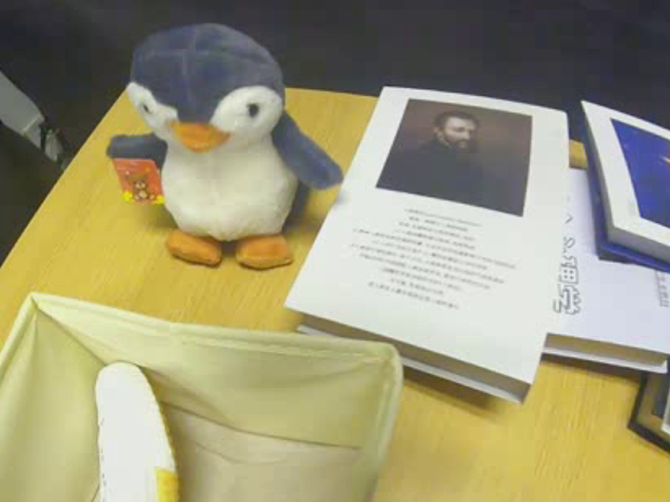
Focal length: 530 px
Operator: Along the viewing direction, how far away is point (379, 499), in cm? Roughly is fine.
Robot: 34 cm.
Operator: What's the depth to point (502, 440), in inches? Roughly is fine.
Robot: 14 in.
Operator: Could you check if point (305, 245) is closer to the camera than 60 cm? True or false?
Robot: True.
